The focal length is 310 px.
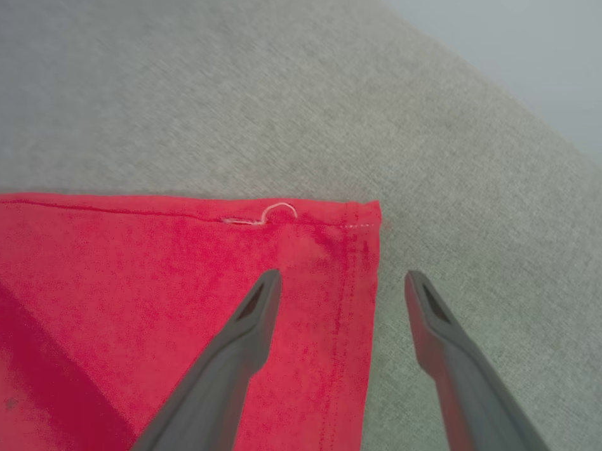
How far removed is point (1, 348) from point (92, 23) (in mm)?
185

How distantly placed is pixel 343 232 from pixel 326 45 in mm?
122

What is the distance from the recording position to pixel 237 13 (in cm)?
19.8

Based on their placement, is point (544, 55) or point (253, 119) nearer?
point (253, 119)

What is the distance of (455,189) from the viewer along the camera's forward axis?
0.171m

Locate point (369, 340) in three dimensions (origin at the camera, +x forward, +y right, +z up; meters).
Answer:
(0.153, 0.034, -0.058)

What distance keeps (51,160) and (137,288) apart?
0.089m

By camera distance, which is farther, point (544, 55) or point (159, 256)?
point (544, 55)

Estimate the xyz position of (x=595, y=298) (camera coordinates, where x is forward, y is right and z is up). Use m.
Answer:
(0.158, 0.171, -0.043)

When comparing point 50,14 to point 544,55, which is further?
point 544,55

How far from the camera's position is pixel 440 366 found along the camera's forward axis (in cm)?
7.5

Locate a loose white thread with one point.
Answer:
[282,203]

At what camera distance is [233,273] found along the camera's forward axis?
0.521 ft

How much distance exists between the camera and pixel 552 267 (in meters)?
0.162

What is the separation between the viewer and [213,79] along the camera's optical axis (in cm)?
18.5

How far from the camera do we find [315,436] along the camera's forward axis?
146mm

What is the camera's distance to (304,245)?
6.26 inches

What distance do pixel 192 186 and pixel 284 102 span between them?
0.071 metres
